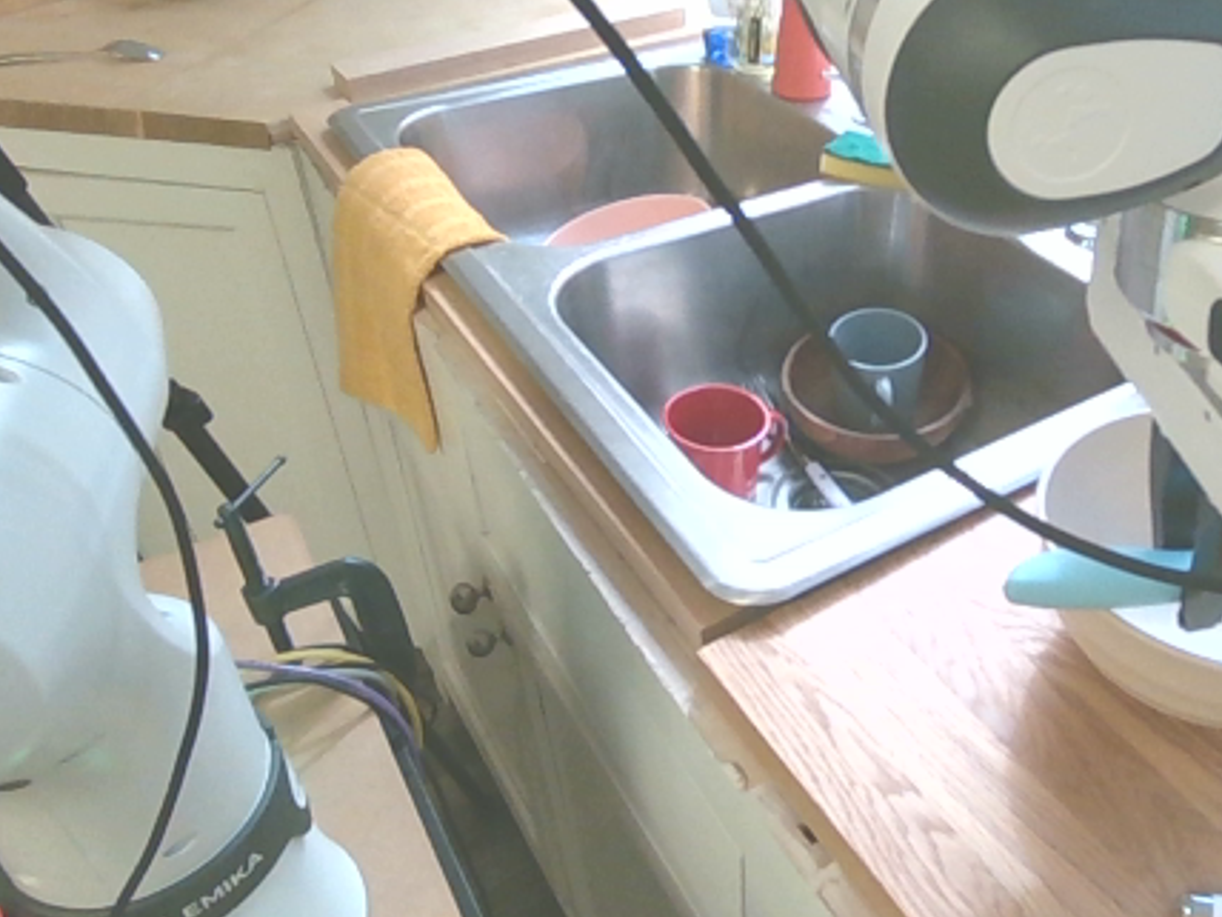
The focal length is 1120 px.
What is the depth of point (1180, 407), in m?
0.443
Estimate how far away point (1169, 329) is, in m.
0.412
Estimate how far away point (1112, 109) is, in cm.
30.8
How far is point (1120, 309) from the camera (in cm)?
49.0
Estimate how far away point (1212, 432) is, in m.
0.418
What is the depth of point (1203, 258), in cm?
36.5
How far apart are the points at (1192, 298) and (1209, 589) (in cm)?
15.7
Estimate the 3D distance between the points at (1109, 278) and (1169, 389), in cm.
6.9
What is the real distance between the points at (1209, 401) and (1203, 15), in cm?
16.5
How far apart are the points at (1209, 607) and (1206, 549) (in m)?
0.036
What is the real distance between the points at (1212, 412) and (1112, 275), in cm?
9.9
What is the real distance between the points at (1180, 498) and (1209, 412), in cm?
9.1
